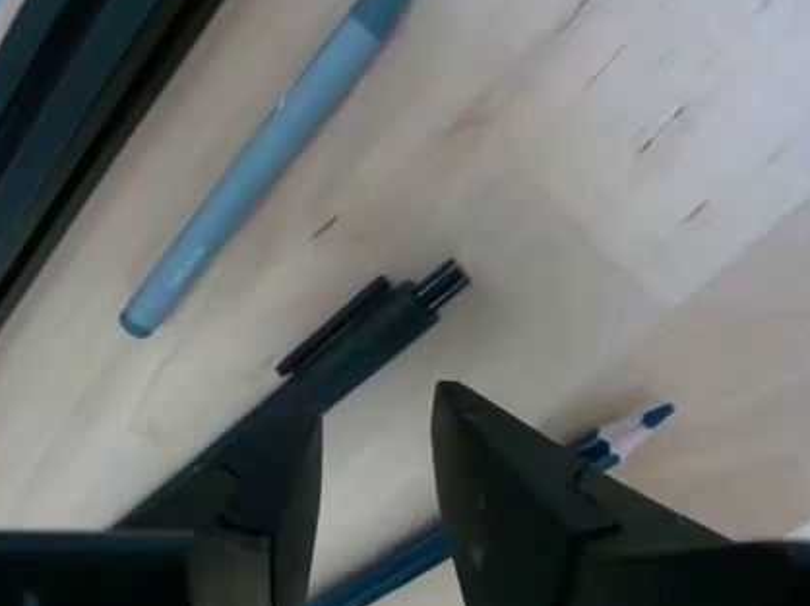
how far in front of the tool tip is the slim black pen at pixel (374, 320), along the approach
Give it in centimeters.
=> 1.4 centimeters
